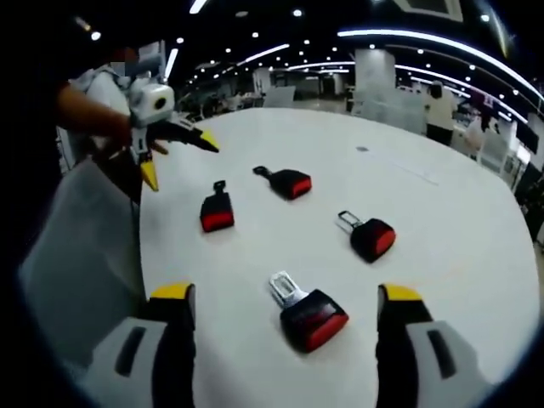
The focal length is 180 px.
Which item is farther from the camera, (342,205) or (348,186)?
(348,186)

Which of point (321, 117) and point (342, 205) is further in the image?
point (321, 117)

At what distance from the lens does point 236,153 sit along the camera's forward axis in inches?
20.74

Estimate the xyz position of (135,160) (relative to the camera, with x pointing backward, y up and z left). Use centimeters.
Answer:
(-20.9, 7.6, 22.8)

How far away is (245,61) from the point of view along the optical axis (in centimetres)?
455.4

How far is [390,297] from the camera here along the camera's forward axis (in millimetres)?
79

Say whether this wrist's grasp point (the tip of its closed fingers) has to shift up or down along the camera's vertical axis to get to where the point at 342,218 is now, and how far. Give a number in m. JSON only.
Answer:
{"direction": "up", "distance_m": 0.046}

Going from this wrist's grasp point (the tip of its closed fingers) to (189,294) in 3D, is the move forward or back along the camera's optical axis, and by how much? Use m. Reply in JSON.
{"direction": "back", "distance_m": 0.036}

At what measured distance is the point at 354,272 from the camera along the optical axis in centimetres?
18.2

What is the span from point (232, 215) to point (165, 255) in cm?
12.3

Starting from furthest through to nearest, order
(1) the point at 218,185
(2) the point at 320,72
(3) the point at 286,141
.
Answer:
(2) the point at 320,72 > (3) the point at 286,141 > (1) the point at 218,185

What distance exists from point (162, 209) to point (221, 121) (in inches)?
42.40

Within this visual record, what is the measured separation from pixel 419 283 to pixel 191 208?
379mm

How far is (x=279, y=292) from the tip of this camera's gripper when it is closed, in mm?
49

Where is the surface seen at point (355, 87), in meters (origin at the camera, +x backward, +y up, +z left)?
(-4.117, 3.587, -2.288)

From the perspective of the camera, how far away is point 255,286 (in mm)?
182

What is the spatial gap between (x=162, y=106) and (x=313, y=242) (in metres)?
0.316

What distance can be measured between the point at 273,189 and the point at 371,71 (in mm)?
5781

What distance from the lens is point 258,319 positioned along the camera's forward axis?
0.495ft

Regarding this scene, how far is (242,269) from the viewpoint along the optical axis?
0.200m

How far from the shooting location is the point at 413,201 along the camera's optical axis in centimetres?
26.8

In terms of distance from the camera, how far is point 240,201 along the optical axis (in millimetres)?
315

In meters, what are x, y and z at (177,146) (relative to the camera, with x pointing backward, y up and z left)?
(-0.761, 0.309, 0.514)

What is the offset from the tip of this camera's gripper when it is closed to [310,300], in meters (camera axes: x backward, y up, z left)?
(-0.014, -0.019, -0.023)

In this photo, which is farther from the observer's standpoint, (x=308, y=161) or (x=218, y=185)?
(x=308, y=161)

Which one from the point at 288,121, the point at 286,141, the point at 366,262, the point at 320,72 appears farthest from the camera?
the point at 320,72

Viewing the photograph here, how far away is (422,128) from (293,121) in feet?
2.685
